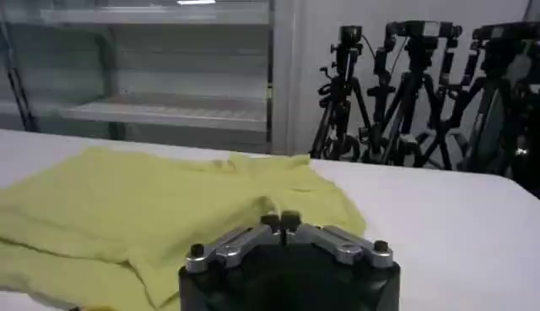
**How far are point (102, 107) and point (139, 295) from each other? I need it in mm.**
1206 millimetres

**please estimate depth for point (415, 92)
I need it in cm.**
105.4 centimetres

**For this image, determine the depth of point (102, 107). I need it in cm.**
121.3 centimetres

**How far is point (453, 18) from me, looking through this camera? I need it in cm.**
129.4 centimetres

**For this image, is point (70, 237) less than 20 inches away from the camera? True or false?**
true

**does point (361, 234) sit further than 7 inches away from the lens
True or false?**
true

